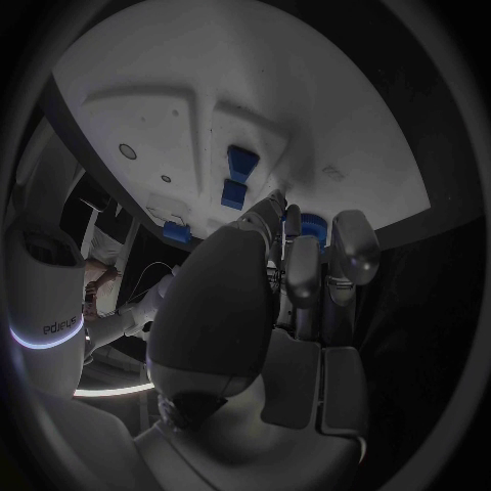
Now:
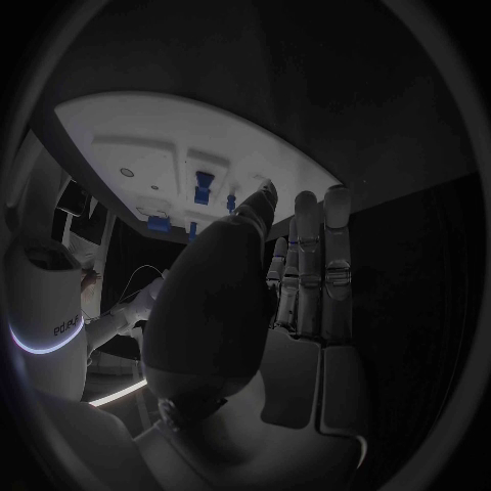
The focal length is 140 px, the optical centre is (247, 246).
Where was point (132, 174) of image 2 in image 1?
[134, 154]
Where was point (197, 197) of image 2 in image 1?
[227, 197]
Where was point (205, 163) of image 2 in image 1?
[244, 126]
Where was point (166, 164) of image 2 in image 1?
[178, 131]
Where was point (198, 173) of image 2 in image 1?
[232, 149]
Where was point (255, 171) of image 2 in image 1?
[326, 158]
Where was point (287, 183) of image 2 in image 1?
[366, 188]
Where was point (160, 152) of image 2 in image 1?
[168, 106]
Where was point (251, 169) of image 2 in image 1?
[321, 153]
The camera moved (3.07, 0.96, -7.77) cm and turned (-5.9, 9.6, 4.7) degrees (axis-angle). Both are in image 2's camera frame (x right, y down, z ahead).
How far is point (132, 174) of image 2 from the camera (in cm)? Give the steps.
In image 1: (134, 154)
Lens distortion: too large to triangulate
Depth by eye ≈ 15.3 cm
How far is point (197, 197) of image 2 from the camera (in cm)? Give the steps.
In image 1: (227, 197)
Lens distortion: too large to triangulate
Depth by eye ≈ 19.3 cm
